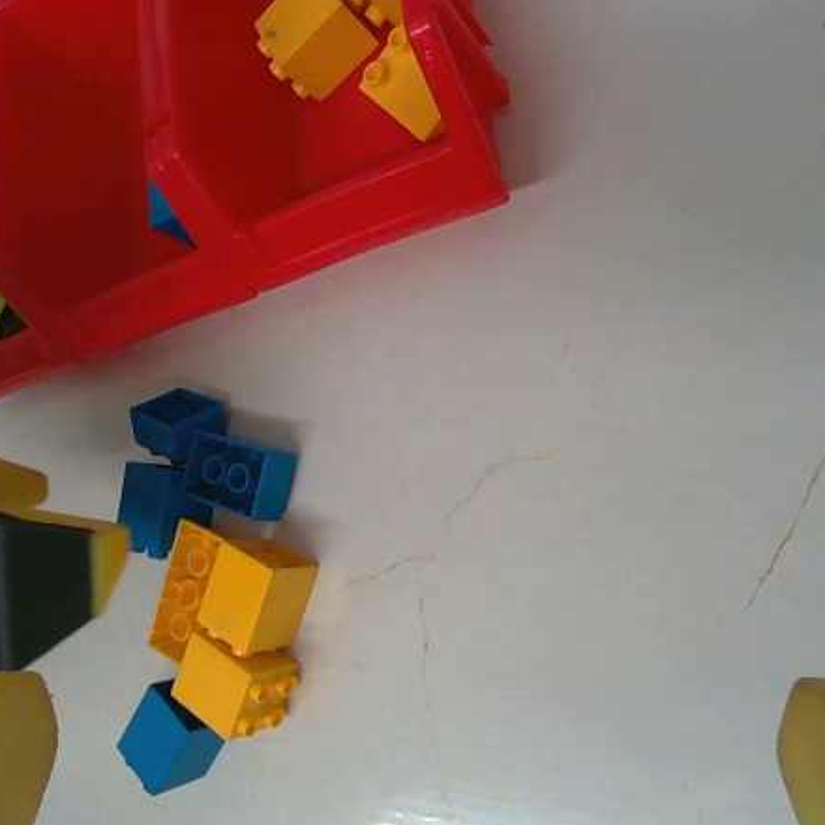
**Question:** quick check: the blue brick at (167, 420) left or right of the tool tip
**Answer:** left

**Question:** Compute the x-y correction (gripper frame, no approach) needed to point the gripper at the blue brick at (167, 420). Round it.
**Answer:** 5 inches left, 3 inches down

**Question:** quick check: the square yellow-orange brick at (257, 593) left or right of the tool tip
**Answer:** left

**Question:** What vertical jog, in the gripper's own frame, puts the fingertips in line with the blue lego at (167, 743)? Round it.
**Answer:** 7 inches down

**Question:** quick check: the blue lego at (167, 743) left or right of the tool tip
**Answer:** left

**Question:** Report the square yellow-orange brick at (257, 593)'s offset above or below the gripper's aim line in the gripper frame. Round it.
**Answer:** 5 inches down

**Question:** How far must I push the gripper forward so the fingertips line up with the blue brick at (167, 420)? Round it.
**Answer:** 10 inches

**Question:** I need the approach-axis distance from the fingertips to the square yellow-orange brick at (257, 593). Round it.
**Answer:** 7 inches

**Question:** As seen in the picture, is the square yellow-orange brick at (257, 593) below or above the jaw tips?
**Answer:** above

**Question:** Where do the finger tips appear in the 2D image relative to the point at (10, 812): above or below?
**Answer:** above

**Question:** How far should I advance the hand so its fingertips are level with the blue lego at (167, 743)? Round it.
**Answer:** 6 inches

